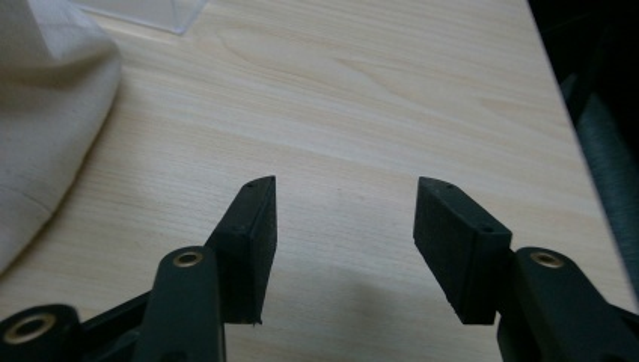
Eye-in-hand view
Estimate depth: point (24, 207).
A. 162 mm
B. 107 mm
B

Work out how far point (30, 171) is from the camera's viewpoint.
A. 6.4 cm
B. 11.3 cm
B

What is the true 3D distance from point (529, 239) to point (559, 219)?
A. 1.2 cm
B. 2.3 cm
B

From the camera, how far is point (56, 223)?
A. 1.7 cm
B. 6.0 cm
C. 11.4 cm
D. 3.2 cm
C

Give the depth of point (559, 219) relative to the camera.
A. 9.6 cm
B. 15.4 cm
B

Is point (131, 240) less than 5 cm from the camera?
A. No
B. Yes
A

